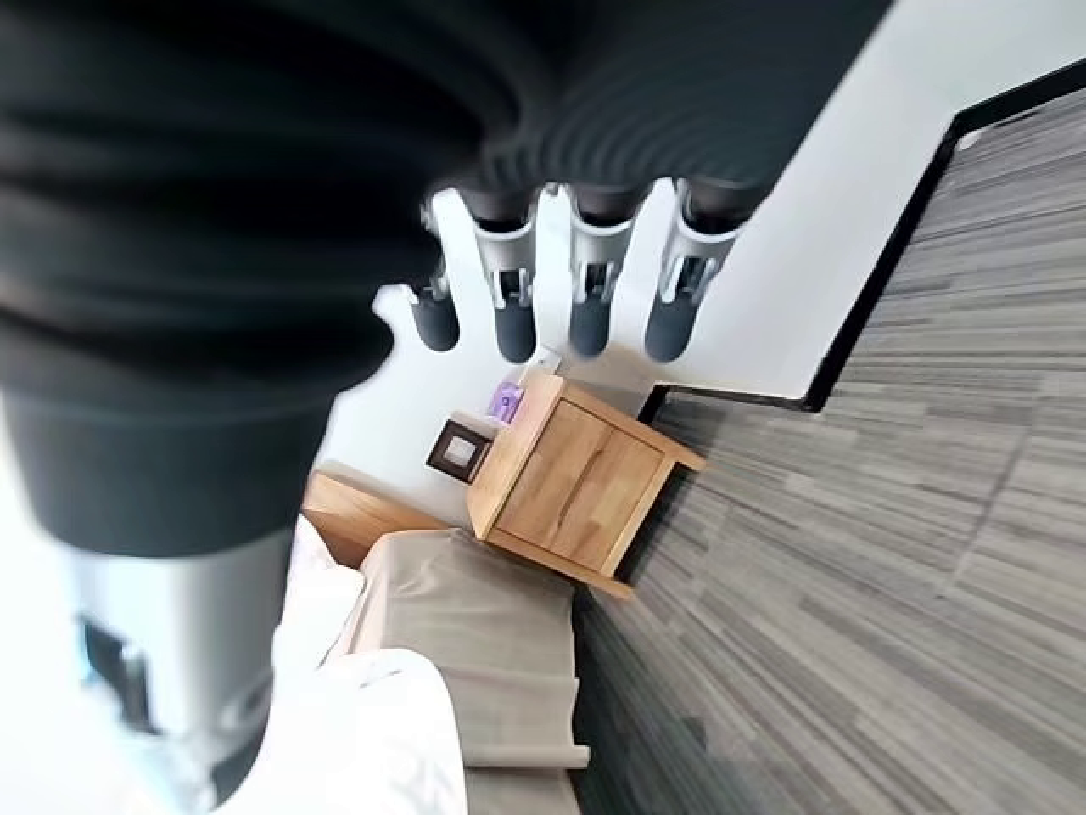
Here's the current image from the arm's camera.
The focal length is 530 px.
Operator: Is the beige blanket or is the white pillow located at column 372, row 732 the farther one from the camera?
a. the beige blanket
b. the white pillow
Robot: a
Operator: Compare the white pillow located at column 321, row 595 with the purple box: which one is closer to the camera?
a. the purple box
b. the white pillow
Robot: b
